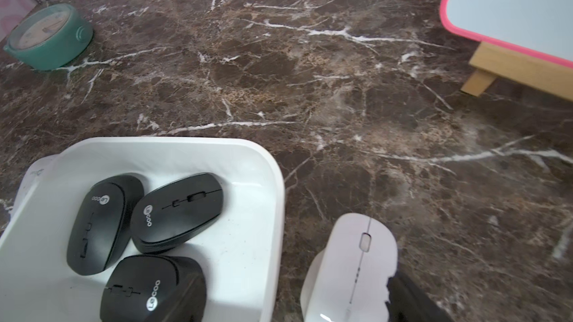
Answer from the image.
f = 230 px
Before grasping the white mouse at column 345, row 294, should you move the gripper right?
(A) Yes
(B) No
A
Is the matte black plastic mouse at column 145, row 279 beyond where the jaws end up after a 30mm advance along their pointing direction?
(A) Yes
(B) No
A
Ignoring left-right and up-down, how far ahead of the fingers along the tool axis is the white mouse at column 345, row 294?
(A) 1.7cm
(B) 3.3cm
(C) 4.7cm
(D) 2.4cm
C
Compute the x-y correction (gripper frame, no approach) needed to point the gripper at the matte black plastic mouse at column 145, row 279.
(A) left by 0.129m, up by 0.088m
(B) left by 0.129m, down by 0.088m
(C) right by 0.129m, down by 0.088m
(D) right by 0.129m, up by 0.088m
B
